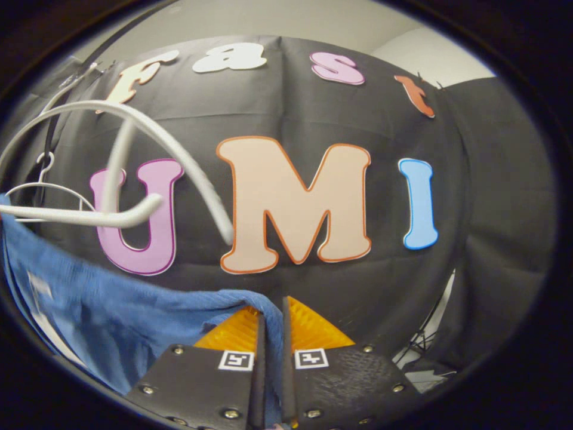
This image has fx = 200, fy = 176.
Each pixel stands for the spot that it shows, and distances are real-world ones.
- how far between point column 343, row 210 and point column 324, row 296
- Around 220 mm
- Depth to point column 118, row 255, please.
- Around 304 mm
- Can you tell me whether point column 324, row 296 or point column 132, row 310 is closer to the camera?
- Point column 132, row 310
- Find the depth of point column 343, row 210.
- Around 401 mm
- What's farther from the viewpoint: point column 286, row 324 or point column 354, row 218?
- Point column 354, row 218
